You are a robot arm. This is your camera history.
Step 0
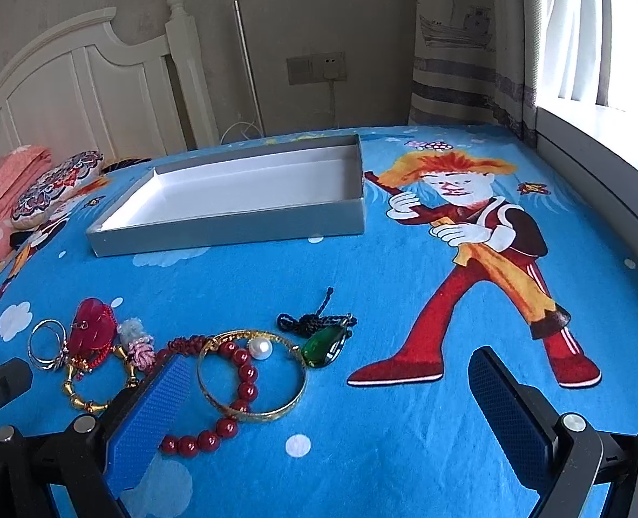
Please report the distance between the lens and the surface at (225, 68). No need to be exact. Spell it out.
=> Eight hundred ninety-six millimetres.
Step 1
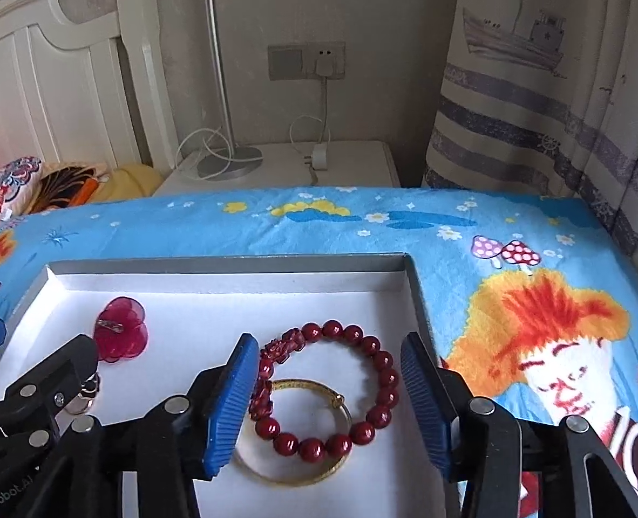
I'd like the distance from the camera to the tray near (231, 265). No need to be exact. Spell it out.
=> Two hundred ten millimetres.
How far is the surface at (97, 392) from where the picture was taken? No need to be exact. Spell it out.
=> One hundred sixty millimetres.
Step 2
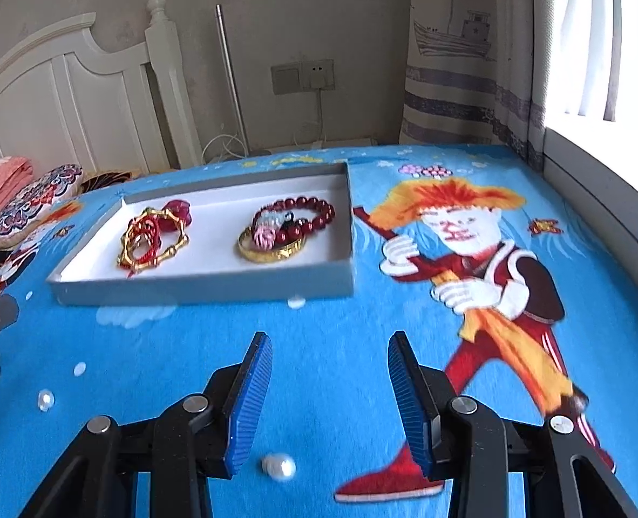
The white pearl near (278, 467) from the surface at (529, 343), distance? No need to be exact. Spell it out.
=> One hundred sixty-four millimetres.
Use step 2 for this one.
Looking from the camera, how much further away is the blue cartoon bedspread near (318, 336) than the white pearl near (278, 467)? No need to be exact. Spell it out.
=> Seventy-four millimetres.
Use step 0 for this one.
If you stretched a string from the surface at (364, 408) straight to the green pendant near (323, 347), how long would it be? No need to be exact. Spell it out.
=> Forty-three millimetres.
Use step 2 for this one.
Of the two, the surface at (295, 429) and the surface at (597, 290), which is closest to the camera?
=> The surface at (295, 429).
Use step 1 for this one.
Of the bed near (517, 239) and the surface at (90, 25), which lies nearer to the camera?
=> The bed near (517, 239).
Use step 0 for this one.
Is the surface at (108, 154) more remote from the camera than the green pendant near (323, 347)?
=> Yes.
